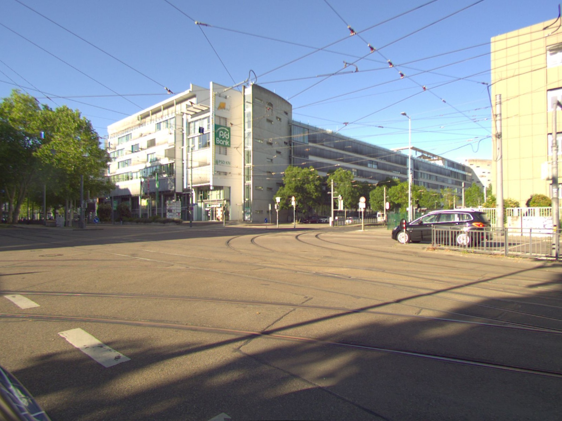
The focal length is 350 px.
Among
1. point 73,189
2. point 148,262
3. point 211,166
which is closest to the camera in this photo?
point 148,262

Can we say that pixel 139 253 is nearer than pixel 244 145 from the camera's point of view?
Yes

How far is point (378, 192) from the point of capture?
228ft

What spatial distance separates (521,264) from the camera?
1042 centimetres

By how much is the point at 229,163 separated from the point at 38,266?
182 ft

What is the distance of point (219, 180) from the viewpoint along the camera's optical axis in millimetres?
64683

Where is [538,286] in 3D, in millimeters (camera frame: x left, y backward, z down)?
(-5492, -7378, 1568)

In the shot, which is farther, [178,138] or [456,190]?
[178,138]

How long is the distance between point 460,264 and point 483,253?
2.85 meters

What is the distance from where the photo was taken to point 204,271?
1032 cm

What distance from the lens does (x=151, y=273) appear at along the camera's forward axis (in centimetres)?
1007

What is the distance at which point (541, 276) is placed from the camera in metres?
8.58

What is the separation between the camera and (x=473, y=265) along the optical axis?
34.3ft

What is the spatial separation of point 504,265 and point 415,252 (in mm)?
3876

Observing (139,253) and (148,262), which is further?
(139,253)

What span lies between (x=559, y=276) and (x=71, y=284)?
11834 mm

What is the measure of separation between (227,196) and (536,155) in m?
47.5

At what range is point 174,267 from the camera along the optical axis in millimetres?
11443

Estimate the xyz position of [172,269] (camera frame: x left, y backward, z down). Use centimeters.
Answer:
(330, -1071, 175)

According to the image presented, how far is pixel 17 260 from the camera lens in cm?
1430

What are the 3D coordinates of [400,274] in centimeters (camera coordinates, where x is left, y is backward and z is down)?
(-317, -922, 164)

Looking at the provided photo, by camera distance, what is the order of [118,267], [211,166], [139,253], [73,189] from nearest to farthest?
1. [118,267]
2. [139,253]
3. [73,189]
4. [211,166]

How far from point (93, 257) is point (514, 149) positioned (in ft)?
140
